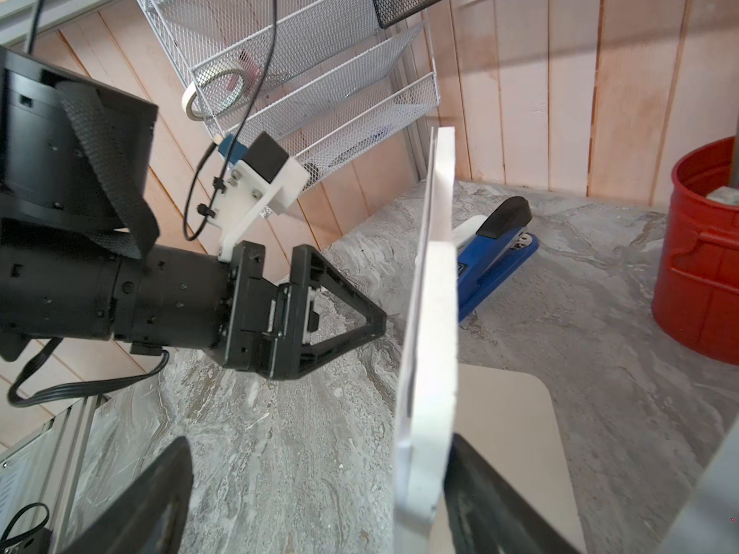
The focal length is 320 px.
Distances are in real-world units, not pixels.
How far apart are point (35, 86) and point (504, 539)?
0.195 metres

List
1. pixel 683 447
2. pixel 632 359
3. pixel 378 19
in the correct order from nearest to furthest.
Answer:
pixel 683 447, pixel 632 359, pixel 378 19

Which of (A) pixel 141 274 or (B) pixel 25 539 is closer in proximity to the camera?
(A) pixel 141 274

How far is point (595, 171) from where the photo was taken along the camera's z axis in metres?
0.469

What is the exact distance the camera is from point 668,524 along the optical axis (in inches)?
8.30

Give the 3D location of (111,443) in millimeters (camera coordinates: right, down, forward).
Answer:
(-353, 213, 384)

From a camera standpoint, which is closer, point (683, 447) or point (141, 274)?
point (141, 274)

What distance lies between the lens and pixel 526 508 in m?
0.072

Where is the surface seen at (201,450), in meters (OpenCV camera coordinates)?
(-0.192, 0.183, 0.334)

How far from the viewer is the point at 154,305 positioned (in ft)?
0.476

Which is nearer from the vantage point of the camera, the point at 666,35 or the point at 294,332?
the point at 294,332

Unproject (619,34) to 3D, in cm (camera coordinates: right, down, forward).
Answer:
(25.9, -24.0, 38.1)

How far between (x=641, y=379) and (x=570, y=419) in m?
0.061

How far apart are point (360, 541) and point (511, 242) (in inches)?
12.45

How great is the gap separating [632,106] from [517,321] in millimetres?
272

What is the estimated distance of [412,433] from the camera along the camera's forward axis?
0.218 feet

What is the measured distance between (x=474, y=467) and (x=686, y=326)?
0.279 metres

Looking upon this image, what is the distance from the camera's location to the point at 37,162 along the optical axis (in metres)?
0.105

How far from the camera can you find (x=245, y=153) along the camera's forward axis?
0.652ft

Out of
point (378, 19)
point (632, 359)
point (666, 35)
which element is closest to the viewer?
point (632, 359)

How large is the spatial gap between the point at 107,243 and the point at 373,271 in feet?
1.236

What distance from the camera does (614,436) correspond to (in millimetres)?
249

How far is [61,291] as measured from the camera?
0.399ft
